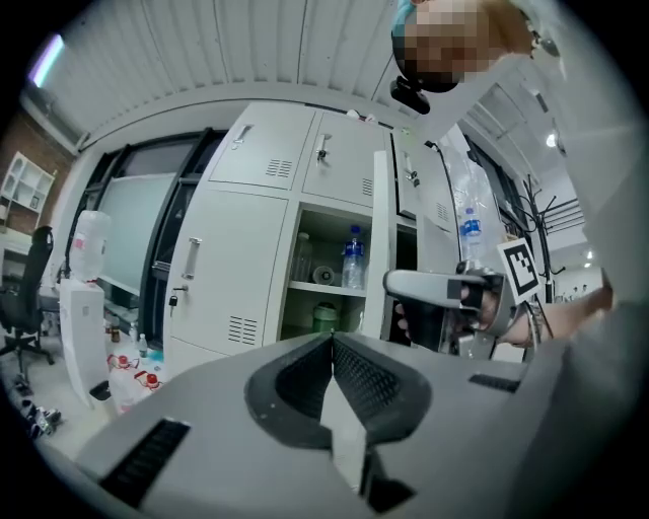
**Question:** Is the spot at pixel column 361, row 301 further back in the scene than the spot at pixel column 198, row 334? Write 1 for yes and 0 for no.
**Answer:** 1

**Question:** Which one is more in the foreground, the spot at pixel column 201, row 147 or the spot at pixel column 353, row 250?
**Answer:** Of the spot at pixel column 201, row 147 and the spot at pixel column 353, row 250, nearest the camera position is the spot at pixel column 353, row 250.

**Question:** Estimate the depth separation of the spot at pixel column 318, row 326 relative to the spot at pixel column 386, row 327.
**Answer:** From the viewpoint, the spot at pixel column 318, row 326 is farther than the spot at pixel column 386, row 327 by approximately 0.137 metres.

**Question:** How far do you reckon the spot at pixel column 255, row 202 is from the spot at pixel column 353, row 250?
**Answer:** The straight-line distance between the spot at pixel column 255, row 202 and the spot at pixel column 353, row 250 is 0.343 metres.

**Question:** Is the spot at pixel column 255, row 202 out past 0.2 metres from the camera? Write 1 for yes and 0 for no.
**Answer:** 1

